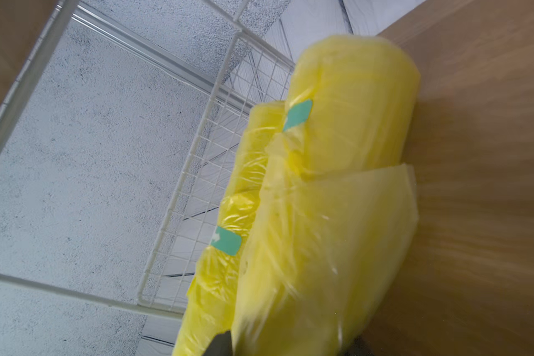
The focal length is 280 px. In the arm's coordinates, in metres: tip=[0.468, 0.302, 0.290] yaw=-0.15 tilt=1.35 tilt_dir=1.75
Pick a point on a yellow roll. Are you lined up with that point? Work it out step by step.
Yellow roll: at (212, 288)
Going straight down, the gripper lands at: (353, 352)
Offset right in the picture ≈ -0.044 m
Offset up in the picture ≈ 0.027 m
Picture right, in the arm's axes = (cos(yaw), sin(yaw)) = (cos(-0.15), sin(-0.15)) = (0.989, -0.149)
Picture up, in the arm's axes = (-sin(yaw), cos(yaw)) = (0.149, 0.989)
Move = offset right × picture right + offset up × picture up = -0.044 × (0.989, -0.149) + 0.027 × (0.149, 0.989) = (-0.039, 0.033) m
Target = tip + move = (0.468, 0.302) + (-0.039, 0.033) = (0.429, 0.335) m
Distance to move = √((-0.039)² + 0.033²) = 0.051 m
Lined up (within 0.02 m)? 0.051 ≥ 0.02, so no
